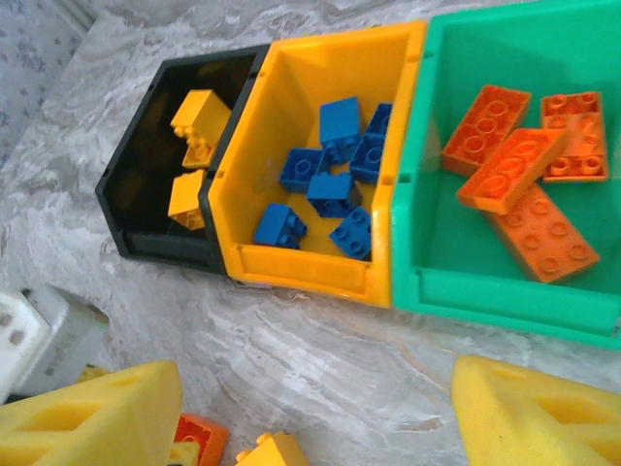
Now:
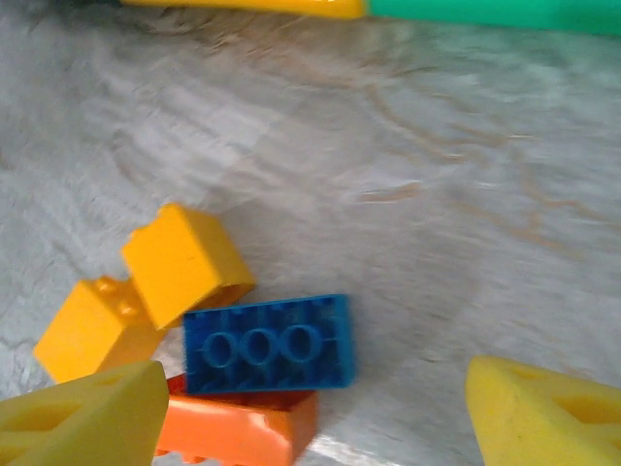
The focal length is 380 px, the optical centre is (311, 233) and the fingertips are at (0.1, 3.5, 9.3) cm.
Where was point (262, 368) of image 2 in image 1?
out of view
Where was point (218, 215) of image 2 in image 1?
[294, 433]
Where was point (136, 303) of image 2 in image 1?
out of view
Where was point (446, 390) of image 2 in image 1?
out of view
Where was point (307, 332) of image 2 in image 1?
out of view
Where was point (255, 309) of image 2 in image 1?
out of view
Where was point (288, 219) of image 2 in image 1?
[347, 440]
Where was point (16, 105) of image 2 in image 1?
[144, 331]
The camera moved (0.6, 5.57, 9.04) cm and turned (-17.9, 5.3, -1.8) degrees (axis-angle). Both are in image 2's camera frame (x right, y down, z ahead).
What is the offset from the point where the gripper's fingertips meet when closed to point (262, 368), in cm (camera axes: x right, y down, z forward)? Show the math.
In image 1: out of view, so can't triangulate
Estimated depth ≈ 14.0 cm
Right of the camera = (x - centre x) * depth / focal length = (262 - 311) * 14.0 / 380 = -1.8 cm
Down from the camera = (y - centre y) * depth / focal length = (368 - 233) * 14.0 / 380 = 5.0 cm
Offset = (right, down, depth) - fingertips = (-1.8, 5.0, 14.0) - (0.1, 3.5, 9.3) = (-1.9, 1.5, 4.7) cm
Is that point where the fingertips would close? no
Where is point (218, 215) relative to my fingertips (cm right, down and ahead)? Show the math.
In image 1: (294, 433)
Lens distortion: small
Without the rotation = (294, 433) rotated by (17.9, -5.3, 1.8) degrees = (258, 299)
Shift in y = 299 - 215 = 84 px
Pixels from centre = 299 - 233 = 66 px
Depth = (focal length * move down - pixels from centre * move ahead) / shift = (380 * 5.57 - 66 * 9.04) / 84 = (2116.6 - 596.64) / 84 = 1519.96 / 84 = 18.1 cm
Right of the camera = (x - centre x) * depth / focal length = (218 - 311) * 18.1 / 380 = -4.4 cm
Down from the camera = (y - centre y) * depth / focal length = (215 - 233) * 18.1 / 380 = -0.9 cm
Offset = (right, down, depth) - fingertips = (-4.4, -0.9, 18.1) - (0.1, 3.5, 9.3) = (-4.5, -4.4, 8.8) cm
Is that point where the fingertips would close? no
